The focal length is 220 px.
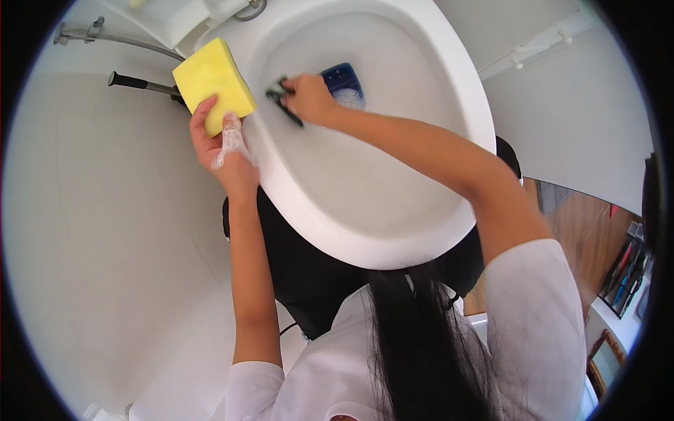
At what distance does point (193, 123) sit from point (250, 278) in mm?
214

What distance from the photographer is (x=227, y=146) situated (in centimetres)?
20.7

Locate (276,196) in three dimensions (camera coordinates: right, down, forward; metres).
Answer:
(-0.074, -0.015, 0.288)

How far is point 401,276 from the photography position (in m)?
0.285

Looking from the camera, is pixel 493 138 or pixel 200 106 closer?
pixel 200 106

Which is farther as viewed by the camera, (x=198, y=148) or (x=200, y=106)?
(x=198, y=148)

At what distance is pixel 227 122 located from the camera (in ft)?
0.685

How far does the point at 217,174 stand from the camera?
22.7 cm

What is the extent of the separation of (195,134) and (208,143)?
0.84 inches

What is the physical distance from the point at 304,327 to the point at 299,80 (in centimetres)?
47.1

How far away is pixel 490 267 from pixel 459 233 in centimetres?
14.7

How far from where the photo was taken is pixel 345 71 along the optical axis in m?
0.404

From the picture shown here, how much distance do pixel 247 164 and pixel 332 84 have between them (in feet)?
1.007

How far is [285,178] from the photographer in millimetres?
281

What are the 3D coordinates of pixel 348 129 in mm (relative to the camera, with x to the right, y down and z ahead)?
(21, -95, 252)

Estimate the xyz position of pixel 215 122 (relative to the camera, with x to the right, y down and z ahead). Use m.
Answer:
(-0.138, -0.101, 0.216)

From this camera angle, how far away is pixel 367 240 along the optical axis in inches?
11.31

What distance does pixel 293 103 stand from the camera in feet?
0.934

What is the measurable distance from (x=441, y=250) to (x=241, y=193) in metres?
0.280

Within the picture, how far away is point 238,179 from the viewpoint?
0.234 m
